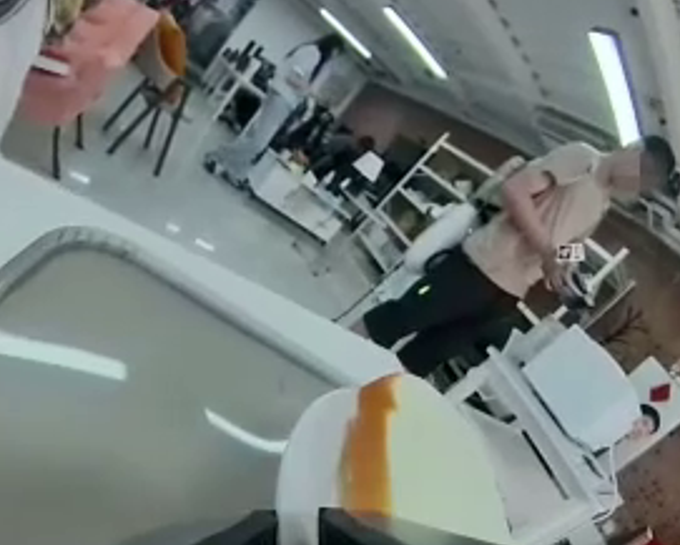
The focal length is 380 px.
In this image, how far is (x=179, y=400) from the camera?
175mm

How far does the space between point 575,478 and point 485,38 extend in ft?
13.523

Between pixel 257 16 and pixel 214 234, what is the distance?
4.544 m

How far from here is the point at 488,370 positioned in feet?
3.986

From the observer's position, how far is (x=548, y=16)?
9.120 ft

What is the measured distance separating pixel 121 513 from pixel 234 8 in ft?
21.202

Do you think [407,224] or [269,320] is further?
[407,224]

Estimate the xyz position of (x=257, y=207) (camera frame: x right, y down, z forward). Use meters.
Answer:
(-0.746, -0.605, 3.413)

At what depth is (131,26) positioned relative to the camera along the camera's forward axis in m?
1.627

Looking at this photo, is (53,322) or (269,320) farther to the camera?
(269,320)

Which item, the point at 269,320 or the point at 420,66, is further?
the point at 420,66

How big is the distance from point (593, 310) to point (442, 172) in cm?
244.7

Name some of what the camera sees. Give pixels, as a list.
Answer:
- plate (292, 485)

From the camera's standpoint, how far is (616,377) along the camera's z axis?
3.359 ft

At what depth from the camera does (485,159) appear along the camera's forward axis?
15.495 ft

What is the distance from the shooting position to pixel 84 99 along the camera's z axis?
145.2cm

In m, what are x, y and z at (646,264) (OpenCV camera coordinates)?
(2.981, -0.148, 3.257)

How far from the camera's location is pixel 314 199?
12.226ft
